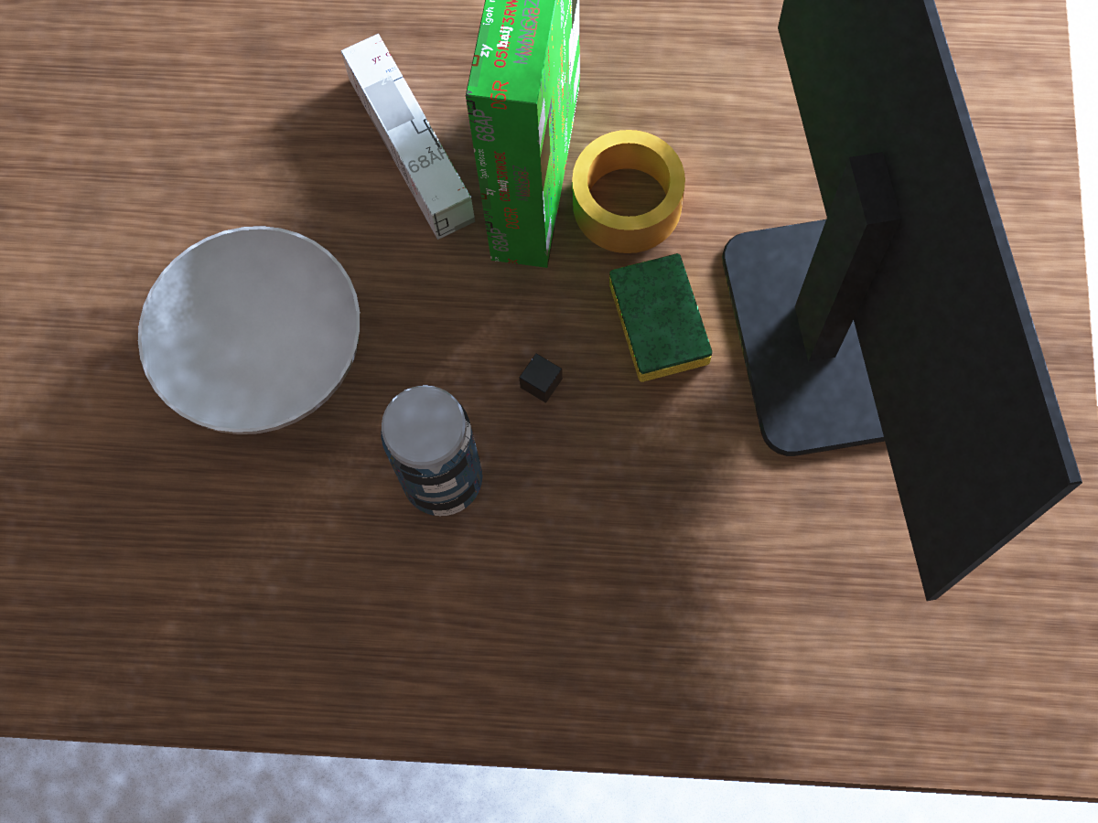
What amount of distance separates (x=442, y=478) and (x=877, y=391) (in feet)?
1.183

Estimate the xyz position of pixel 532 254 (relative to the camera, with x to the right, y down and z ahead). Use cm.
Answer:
(-1.6, -14.4, 124.0)

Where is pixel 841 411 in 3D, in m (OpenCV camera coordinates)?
(0.259, 0.000, 1.198)

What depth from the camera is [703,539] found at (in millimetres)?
1173

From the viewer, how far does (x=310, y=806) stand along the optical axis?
172.7 centimetres

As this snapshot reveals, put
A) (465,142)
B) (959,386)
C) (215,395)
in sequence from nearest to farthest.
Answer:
(959,386), (215,395), (465,142)

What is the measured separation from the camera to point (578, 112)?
4.318ft

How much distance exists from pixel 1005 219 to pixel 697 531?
42.3 cm

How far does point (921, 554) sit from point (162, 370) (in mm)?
666

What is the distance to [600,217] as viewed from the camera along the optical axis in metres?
1.225

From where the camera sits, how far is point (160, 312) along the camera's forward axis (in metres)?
1.209

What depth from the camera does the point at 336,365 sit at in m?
1.213

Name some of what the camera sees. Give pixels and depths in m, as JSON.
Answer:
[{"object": "sponge", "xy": [660, 317], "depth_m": 1.214}, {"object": "monitor", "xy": [900, 293], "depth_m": 0.995}]

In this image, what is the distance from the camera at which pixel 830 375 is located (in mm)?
1209

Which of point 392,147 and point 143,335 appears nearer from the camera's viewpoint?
point 143,335

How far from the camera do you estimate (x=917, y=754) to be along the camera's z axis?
3.641 feet

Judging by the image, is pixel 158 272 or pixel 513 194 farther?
pixel 158 272

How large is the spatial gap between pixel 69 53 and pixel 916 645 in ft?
3.251
